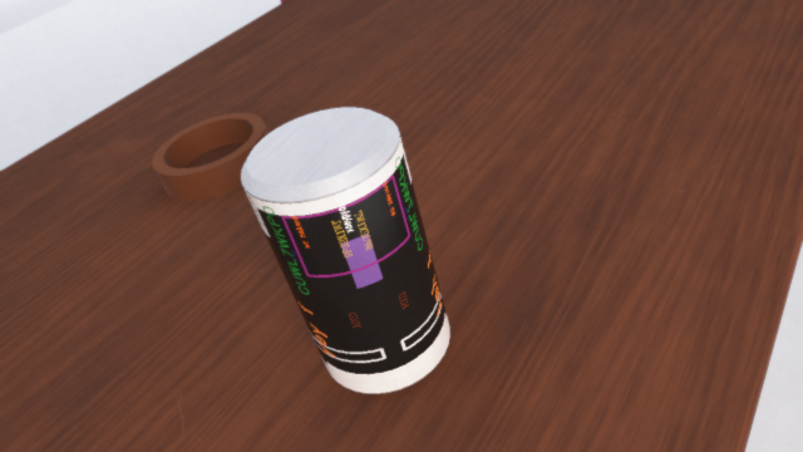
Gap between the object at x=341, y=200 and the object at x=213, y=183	19.1 cm
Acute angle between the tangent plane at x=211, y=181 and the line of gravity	0 deg
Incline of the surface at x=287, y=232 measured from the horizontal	90 deg
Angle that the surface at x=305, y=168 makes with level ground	0 deg
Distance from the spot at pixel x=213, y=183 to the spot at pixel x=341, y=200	27.8 cm
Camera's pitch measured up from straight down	54 deg
